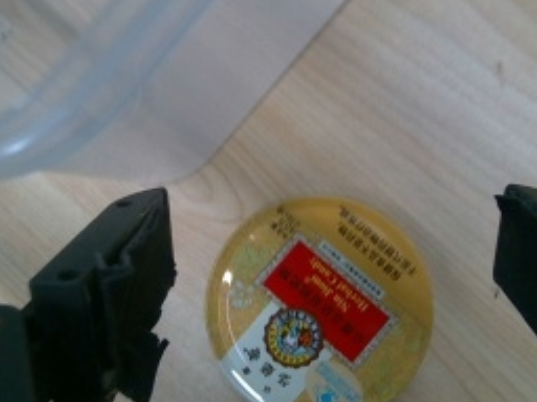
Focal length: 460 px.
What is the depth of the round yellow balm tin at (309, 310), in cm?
13.8
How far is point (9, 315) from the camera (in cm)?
6.2
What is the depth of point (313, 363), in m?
0.136
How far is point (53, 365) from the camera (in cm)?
6.5
